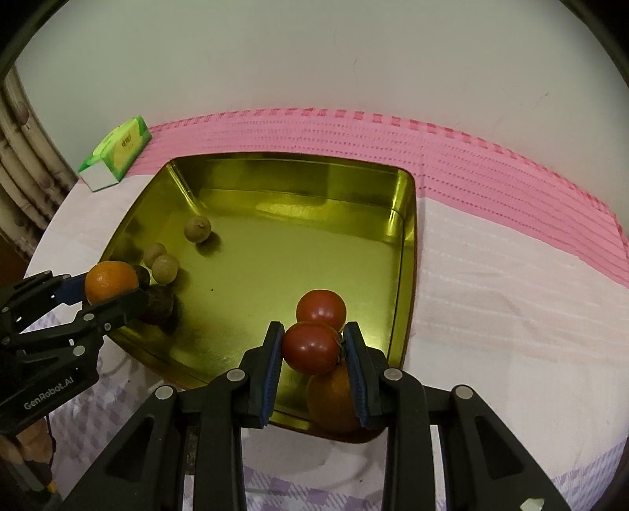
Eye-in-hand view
### How far back from the lens is pixel [484, 424]? Report lengths in centimetres.
roughly 4.9 cm

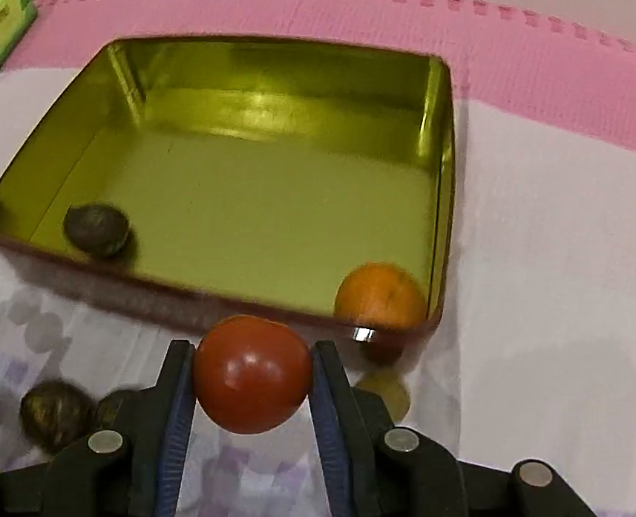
### How far back from the lens is pixel [211, 482]? Report lengths in centimetres.
roughly 18.1 cm

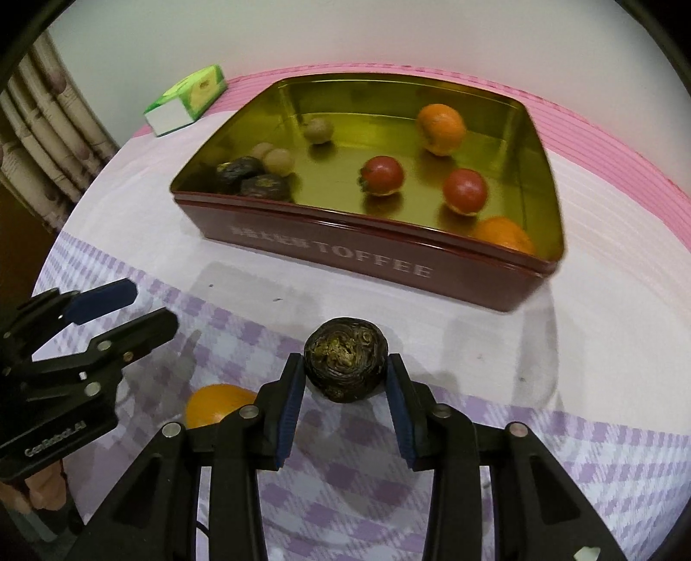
### How far back from the lens is pixel [365, 286]? Report lengths in centimetres.
roughly 14.9 cm

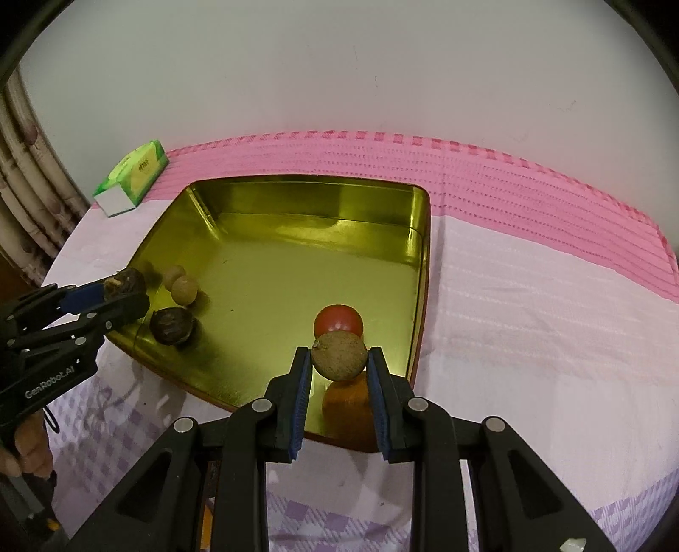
### How far back from the lens is pixel [260, 312]? Report lengths in centimetres.
roughly 19.5 cm

